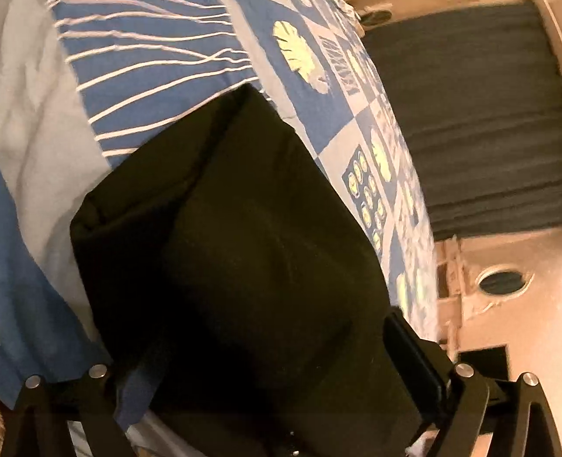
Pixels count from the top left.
Q: Which sits closer to the camera, the spot at pixel (228, 42) or the spot at pixel (372, 59), in this frame? Answer in a sentence.
A: I'd say the spot at pixel (228, 42).
Q: does the spot at pixel (504, 216) sit further than 4 metres away from the lens
A: nope
Q: farther from camera: the spot at pixel (172, 80) or the spot at pixel (79, 289)? Answer in a sentence.
A: The spot at pixel (172, 80) is deeper.
Q: what depth is the spot at pixel (410, 49) at
Tell me briefly.
A: Somewhere near 2.144 metres.
Q: Camera distance of the spot at pixel (227, 68)? Tell me briefly.
A: Roughly 0.167 metres.
Q: Compute the norm of the vector from the spot at pixel (172, 80) to the spot at pixel (504, 216). Tell me briefly.
A: Close to 3.844 metres.
Q: Roughly how far is the spot at pixel (228, 42) from the spot at pixel (227, 68) in the actual scene? Answer in a sentence.
A: The distance is about 0.034 metres.
